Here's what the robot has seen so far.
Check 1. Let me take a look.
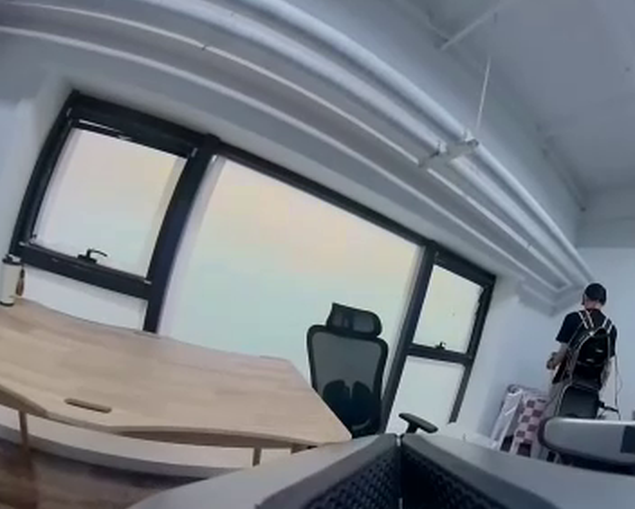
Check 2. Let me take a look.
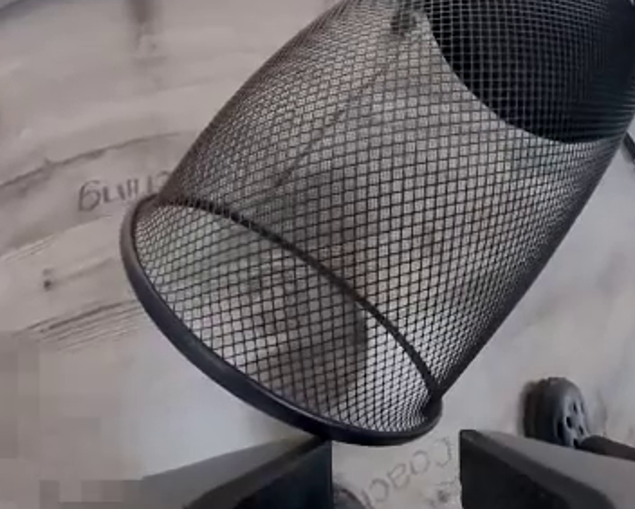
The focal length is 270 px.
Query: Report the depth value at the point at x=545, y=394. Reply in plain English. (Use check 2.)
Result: I'd estimate 0.26m.
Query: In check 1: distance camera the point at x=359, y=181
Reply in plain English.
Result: Around 1.49m.
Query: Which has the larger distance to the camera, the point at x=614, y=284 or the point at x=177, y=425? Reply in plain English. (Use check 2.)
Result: That would be the point at x=614, y=284.
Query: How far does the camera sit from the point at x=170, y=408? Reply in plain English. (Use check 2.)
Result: Roughly 0.22m from the viewpoint.
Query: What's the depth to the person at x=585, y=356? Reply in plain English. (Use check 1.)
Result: 1.20m or so.
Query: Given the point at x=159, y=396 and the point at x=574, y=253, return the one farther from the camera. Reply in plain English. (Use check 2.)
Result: The point at x=574, y=253, it's more distant.
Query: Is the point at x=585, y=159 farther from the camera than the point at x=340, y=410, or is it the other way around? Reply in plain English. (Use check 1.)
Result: The point at x=585, y=159 sits farther back.
